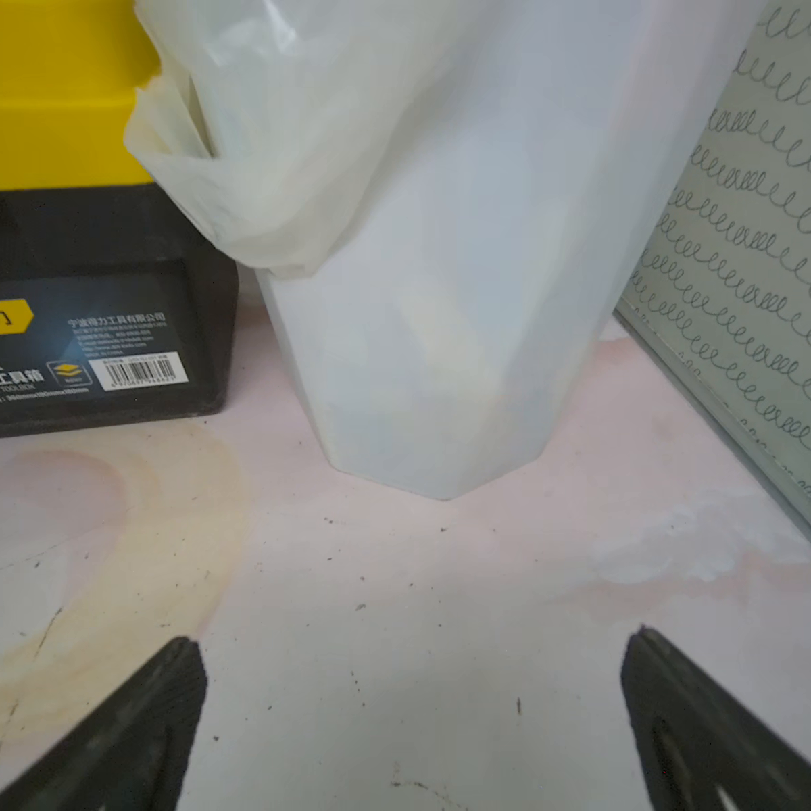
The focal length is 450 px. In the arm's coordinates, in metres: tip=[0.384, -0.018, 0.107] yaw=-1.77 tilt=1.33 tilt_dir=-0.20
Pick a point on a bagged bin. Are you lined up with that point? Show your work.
Bagged bin: at (438, 328)
Going straight down, the gripper lands at: (400, 776)
Error right in the picture ~ 0.008 m
Error up in the picture ~ 0.095 m
Picture right, in the arm's axes = (cos(yaw), sin(yaw)) = (cos(-1.77), sin(-1.77)) = (-0.198, -0.980)
Picture up, in the arm's axes = (-sin(yaw), cos(yaw)) = (0.980, -0.198)
Move = error right * picture right + error up * picture up = 0.008 * (-0.198, -0.980) + 0.095 * (0.980, -0.198) = (0.092, -0.027) m
Target = tip + move = (0.384, -0.018) + (0.092, -0.027) = (0.476, -0.045) m
Length of the move = sqrt(0.092**2 + (-0.027)**2) = 0.096 m
Lined up (within 0.02 m)? 0.096 >= 0.02, so no
